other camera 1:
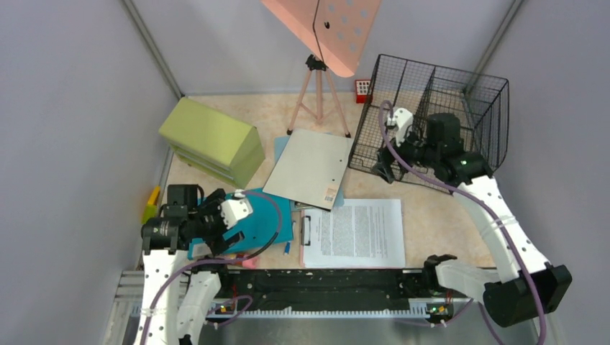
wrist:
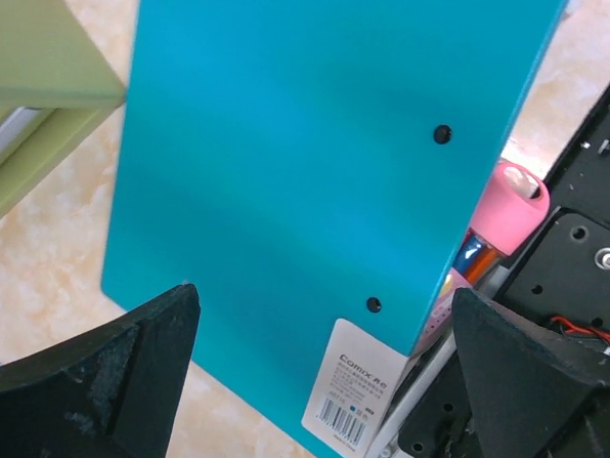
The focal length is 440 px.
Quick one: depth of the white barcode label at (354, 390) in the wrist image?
Its depth is about 0.235 meters.
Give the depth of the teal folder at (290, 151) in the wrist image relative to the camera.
Approximately 0.228 meters.
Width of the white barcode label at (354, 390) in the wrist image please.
That'd be about 0.042 meters.
